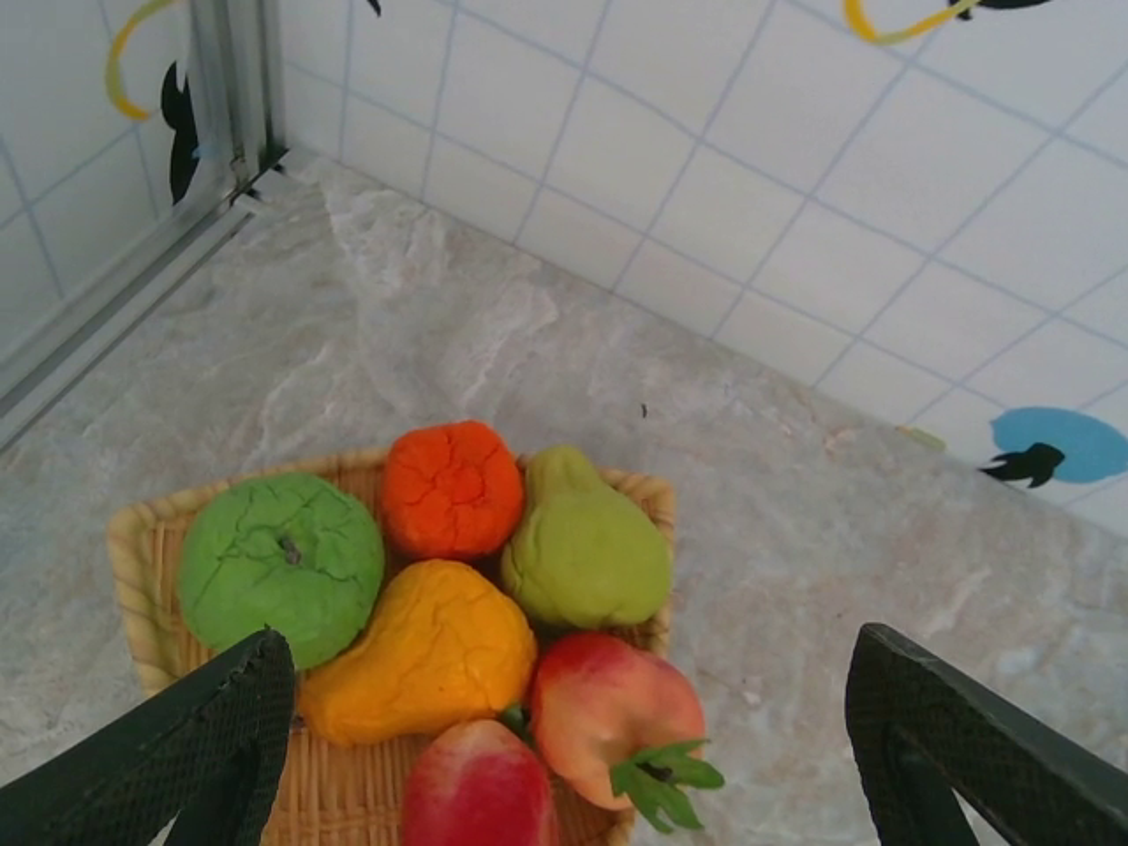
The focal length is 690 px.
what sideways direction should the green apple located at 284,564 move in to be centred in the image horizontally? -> Right
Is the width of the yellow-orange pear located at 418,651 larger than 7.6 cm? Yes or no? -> No
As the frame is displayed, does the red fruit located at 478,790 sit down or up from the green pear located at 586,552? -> Down
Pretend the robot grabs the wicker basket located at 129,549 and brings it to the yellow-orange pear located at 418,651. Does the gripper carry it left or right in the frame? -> Right
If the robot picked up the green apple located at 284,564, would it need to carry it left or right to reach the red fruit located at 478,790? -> Right
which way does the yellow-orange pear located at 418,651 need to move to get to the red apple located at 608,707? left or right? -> Right
